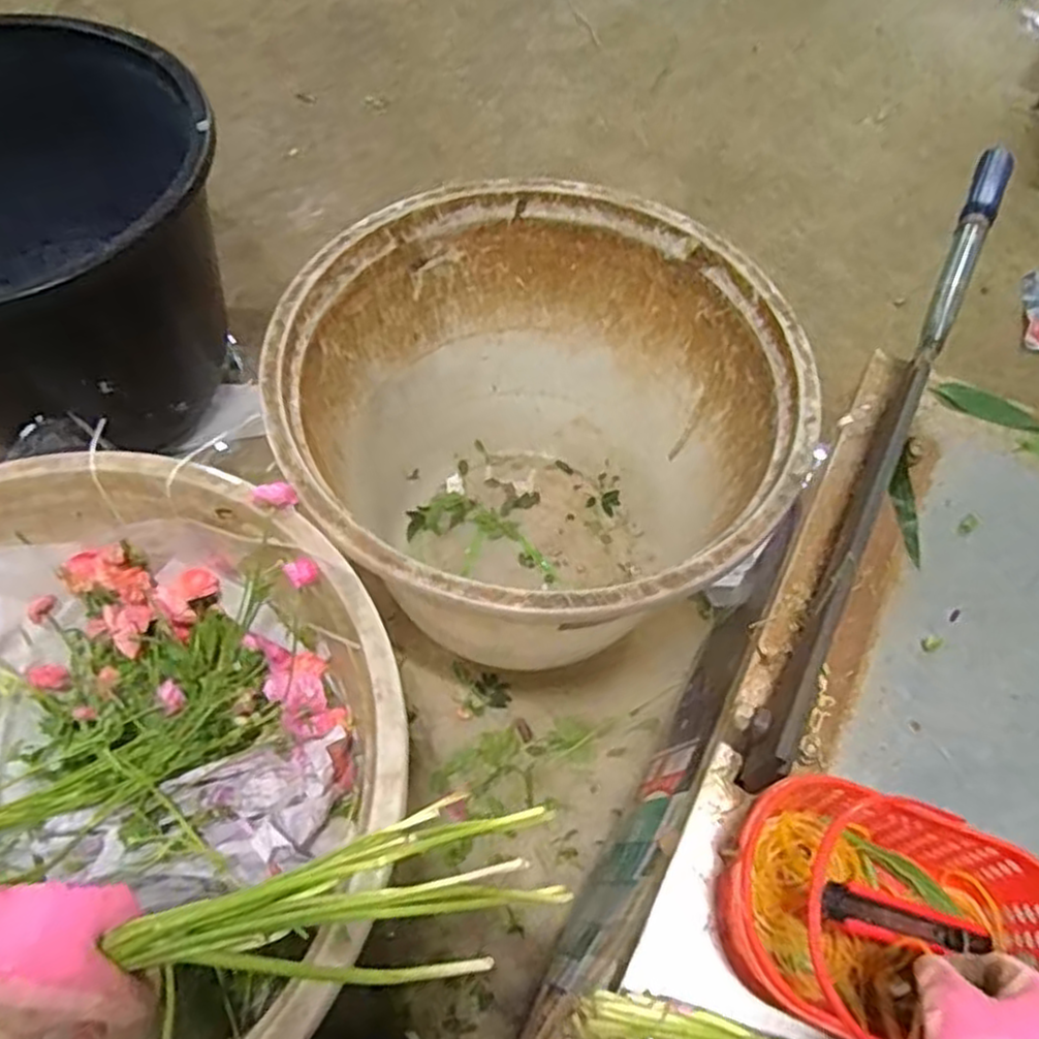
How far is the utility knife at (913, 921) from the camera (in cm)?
46.2
